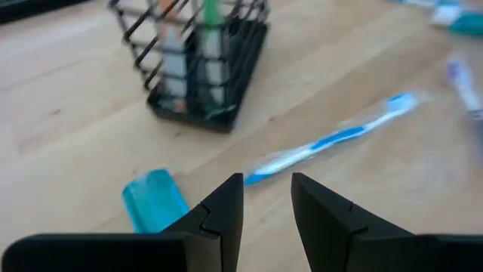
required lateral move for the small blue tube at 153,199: left
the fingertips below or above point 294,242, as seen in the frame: above
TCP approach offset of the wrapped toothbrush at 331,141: 97 mm
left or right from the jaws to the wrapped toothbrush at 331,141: right
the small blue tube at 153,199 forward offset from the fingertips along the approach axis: 43 mm
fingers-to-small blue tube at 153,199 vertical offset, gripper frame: down by 39 mm
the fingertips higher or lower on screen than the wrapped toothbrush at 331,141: lower
